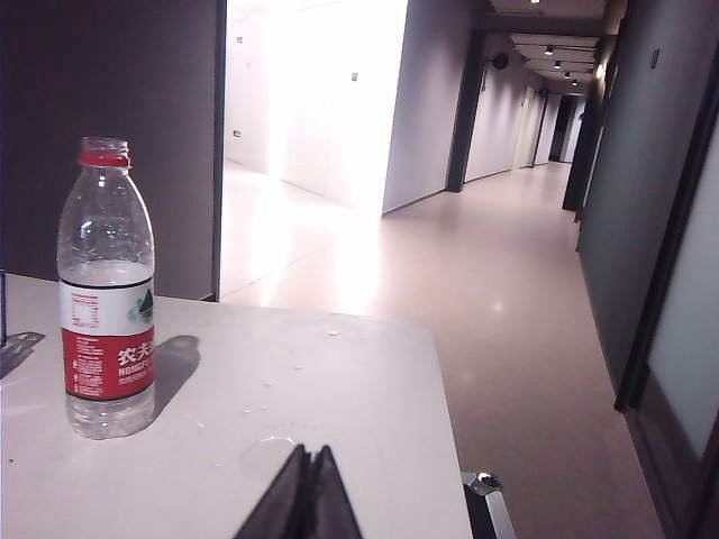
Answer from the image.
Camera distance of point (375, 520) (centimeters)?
Around 35.5 centimeters.
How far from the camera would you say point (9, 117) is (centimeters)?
Around 152.1 centimeters.
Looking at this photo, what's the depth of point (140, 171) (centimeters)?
Around 214.5 centimeters.
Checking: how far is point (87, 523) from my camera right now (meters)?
Around 0.325 meters.
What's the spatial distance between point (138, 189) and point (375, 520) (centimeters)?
Around 210.3 centimeters.
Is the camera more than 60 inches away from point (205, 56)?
Yes.
